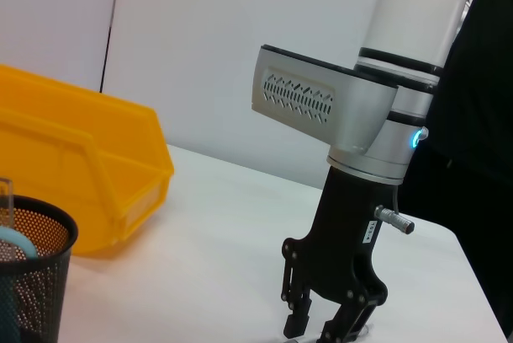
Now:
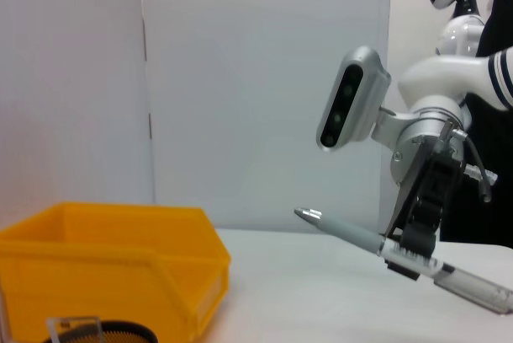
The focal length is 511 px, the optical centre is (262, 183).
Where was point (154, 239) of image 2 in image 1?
[94, 130]
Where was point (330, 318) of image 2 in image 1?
[263, 255]
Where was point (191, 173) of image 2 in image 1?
[149, 75]
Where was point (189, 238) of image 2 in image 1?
[134, 137]
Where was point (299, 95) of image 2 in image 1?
[285, 22]
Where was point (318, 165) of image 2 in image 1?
hidden
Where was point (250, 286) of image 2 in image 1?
[187, 206]
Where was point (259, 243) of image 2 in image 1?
[205, 166]
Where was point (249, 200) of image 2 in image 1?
[204, 120]
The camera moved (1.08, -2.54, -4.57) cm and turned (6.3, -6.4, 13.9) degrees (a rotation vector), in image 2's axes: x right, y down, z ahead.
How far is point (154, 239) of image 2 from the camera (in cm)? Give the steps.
Same point in image 1: (94, 130)
Lens distortion: small
Corrected for the turn = (94, 130) rotated by (-6.3, 6.4, -13.9) degrees = (154, 220)
Parallax in y = 220 - 239 = -19 px
Pixels from centre = 220 - 183 = 37 px
Depth = (focal length * move down - pixels from centre * move ahead) / parallax = (511 * (-2.54) - 37 * (-4.57)) / (-19) = (-1297.94 - (-169.09)) / (-19) = -1128.85 / (-19) = 59.4 cm
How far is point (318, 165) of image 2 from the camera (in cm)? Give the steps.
Same point in image 1: hidden, so can't triangulate
Estimated depth ≈ 86.4 cm
